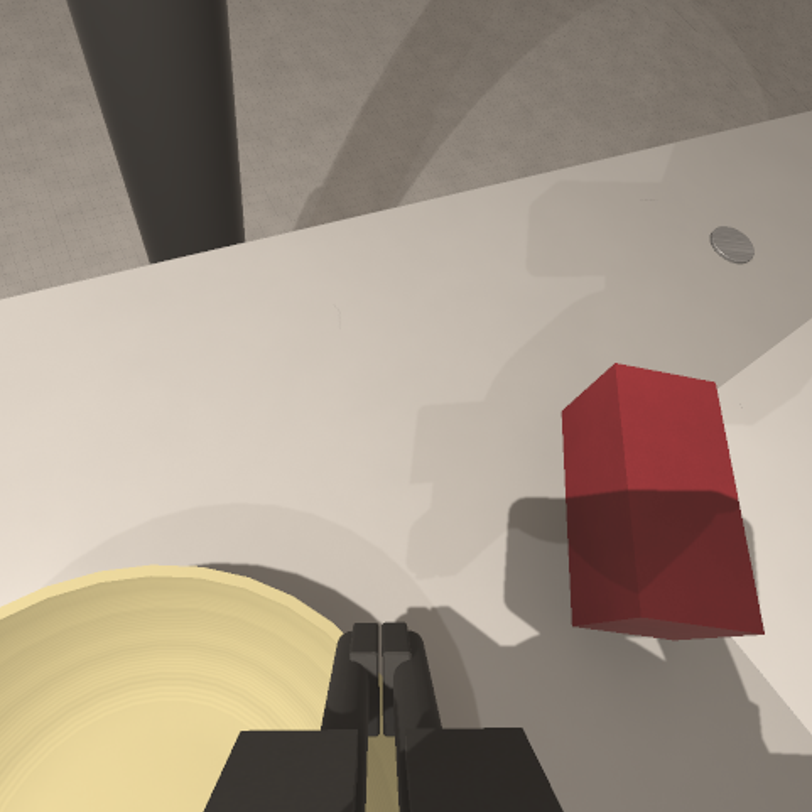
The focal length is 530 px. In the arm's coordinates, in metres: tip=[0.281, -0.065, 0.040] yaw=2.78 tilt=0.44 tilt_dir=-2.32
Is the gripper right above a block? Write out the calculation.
Block: pixel (655, 510)
Where the gripper would land: (356, 660)
Offset right in the image ≈ 0.091 m
Offset up in the image ≈ 0.042 m
Image right, in the arm's axes = (cos(yaw), sin(yaw)) = (cos(2.78), sin(2.78)) = (-0.935, 0.354)
Image up, in the arm's axes = (-sin(yaw), cos(yaw)) = (-0.354, -0.935)
Move = offset right * image right + offset up * image up = 0.091 * (-0.935, 0.354) + 0.042 * (-0.354, -0.935) = (-0.100, -0.007) m
Goal = tip + move = (0.281, -0.065) + (-0.100, -0.007) = (0.181, -0.072) m
Length of the move = sqrt((-0.100)^2 + (-0.007)^2) = 0.100 m
Lined up (within 0.02 m)? 0.100 >= 0.02, so no
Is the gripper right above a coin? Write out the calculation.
Coin: pixel (731, 245)
Where the gripper would land: (356, 660)
Offset right in the image ≈ 0.204 m
Offset up in the image ≈ 0.203 m
Image right, in the arm's axes = (cos(yaw), sin(yaw)) = (cos(2.78), sin(2.78)) = (-0.935, 0.354)
Image up, in the arm's axes = (-sin(yaw), cos(yaw)) = (-0.354, -0.935)
Move = offset right * image right + offset up * image up = 0.204 * (-0.935, 0.354) + 0.203 * (-0.354, -0.935) = (-0.263, -0.118) m
Goal = tip + move = (0.281, -0.065) + (-0.263, -0.118) = (0.018, -0.183) m
Length of the move = sqrt((-0.263)^2 + (-0.118)^2) = 0.288 m
Lined up (within 0.02 m)? 0.288 >= 0.02, so no
